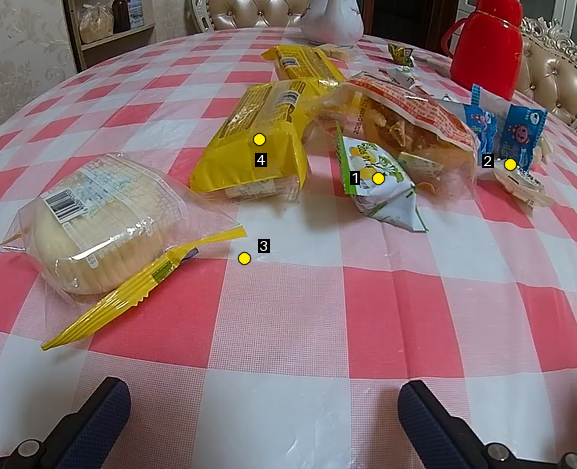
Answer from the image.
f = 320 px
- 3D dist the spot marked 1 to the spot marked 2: 18 cm
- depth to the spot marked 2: 23 cm
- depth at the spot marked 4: 16 cm
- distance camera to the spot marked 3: 15 cm
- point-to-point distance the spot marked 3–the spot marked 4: 6 cm
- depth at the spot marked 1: 16 cm
